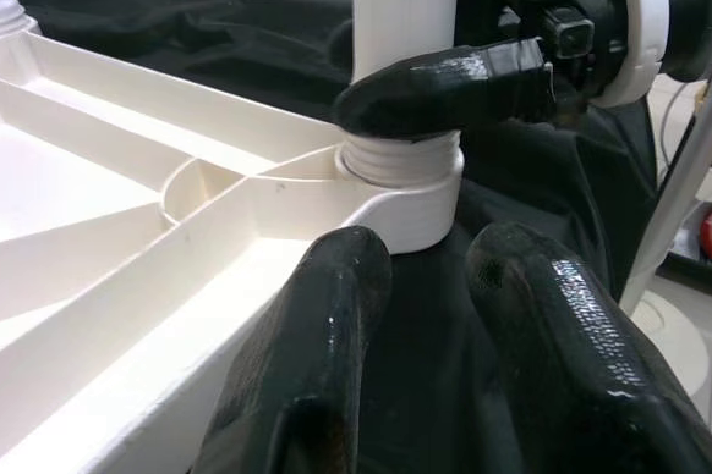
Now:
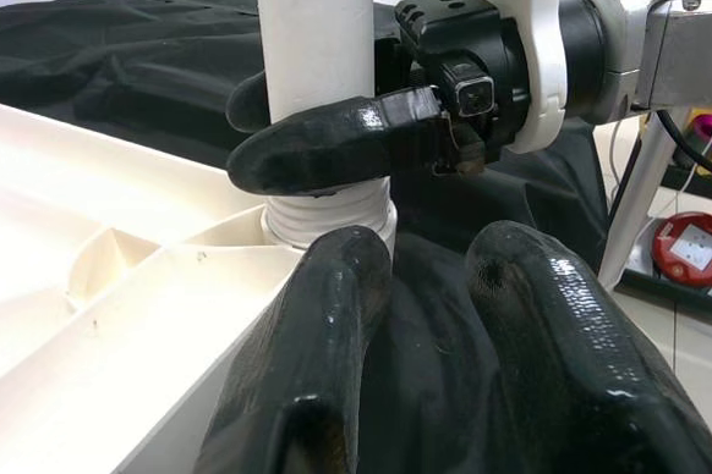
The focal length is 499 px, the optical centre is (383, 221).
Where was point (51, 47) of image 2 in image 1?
[122, 7]
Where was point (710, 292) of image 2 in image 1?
out of view
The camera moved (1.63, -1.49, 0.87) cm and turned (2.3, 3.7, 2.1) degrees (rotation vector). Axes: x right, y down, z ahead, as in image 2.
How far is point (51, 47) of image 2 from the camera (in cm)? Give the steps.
Match in image 1: (122, 7)
Lens distortion: small
Corrected for the turn = (122, 7) rotated by (-2.3, -3.7, -2.1) degrees = (77, 33)
Shift in x = 77 - 51 = 26 px
Pixels from centre = 77 - 383 = -306 px
Depth = (focal length · move right - pixels from centre · move ahead) / shift = (499 · 1.63 - (-306) · 0.87) / 26 = (813.37 - (-266.22)) / 26 = 1079.59 / 26 = 41.5 cm
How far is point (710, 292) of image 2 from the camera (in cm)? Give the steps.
Match in image 1: out of view, so can't triangulate
Depth ≈ 94.2 cm
